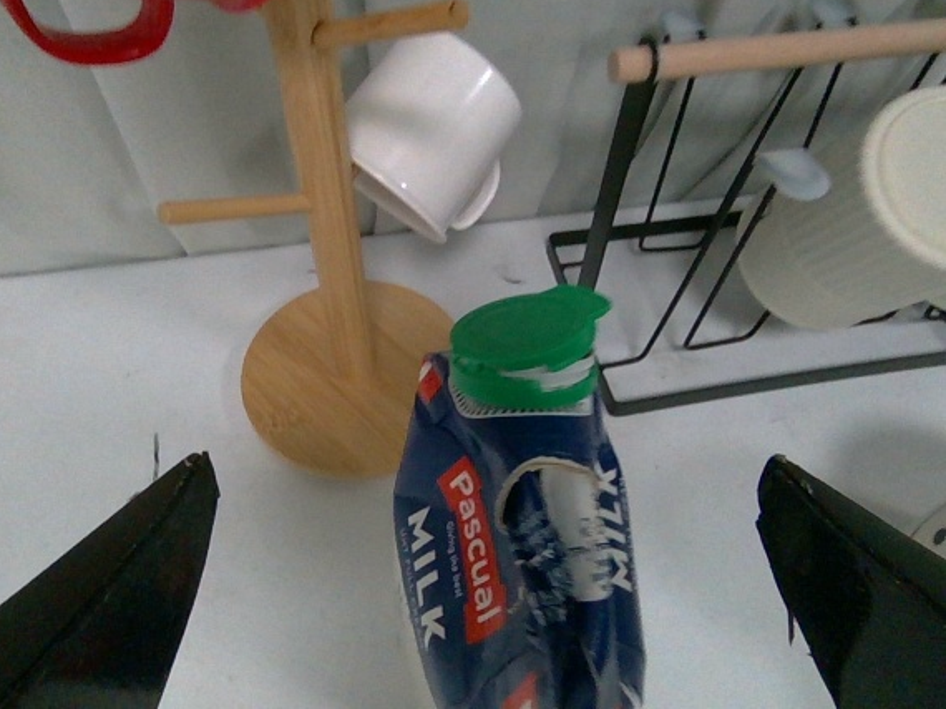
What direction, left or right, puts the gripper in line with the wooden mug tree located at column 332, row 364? That's left.
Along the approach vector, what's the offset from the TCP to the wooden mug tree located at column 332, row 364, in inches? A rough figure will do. Roughly 9 in.
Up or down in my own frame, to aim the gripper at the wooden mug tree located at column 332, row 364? The gripper should go down.
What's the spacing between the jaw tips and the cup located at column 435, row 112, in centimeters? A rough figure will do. Estimated at 19 cm.
